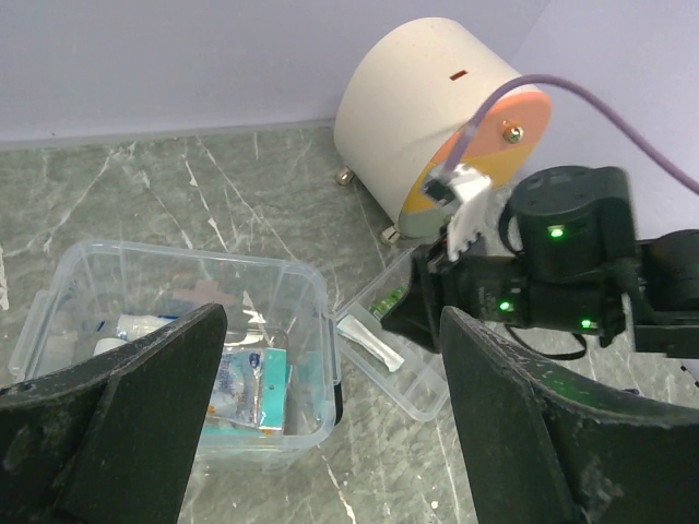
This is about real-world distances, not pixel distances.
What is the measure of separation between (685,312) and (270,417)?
325 millimetres

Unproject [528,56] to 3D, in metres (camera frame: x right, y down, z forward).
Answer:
(0.352, -0.409, 0.831)

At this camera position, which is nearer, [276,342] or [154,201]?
[276,342]

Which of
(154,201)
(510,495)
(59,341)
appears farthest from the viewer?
(154,201)

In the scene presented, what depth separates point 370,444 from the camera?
0.445 metres

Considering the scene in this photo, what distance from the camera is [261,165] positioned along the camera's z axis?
637 mm

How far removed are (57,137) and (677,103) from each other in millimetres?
893

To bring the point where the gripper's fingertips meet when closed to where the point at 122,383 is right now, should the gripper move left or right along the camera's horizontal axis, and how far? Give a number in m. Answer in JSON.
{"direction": "left", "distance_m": 0.045}

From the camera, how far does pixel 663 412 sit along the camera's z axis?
0.061 metres

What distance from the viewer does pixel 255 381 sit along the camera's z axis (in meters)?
0.404

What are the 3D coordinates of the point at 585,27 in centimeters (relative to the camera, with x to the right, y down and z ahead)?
(41.3, -41.2, 73.4)

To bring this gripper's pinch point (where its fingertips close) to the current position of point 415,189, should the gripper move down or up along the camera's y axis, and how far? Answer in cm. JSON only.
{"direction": "up", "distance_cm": 10.8}

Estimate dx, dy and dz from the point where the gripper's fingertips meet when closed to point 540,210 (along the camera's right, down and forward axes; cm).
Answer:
(12.0, -5.3, 12.0)

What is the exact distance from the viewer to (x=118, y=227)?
0.499 m

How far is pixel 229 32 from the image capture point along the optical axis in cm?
55.3

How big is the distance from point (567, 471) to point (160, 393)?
8.3 cm

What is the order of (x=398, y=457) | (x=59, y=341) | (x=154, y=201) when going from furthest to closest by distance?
(x=154, y=201), (x=398, y=457), (x=59, y=341)

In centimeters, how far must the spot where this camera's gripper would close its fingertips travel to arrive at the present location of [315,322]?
24.2

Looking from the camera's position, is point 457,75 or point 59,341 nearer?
point 59,341

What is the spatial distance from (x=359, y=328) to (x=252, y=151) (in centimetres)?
32.2

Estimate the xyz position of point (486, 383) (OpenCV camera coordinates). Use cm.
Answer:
(3.2, 2.7, 9.8)

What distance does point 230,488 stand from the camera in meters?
0.381

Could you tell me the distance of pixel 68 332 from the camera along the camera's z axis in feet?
1.180

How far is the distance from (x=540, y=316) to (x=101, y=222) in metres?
0.476

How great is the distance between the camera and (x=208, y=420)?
0.374 metres

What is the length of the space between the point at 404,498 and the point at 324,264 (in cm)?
28.7
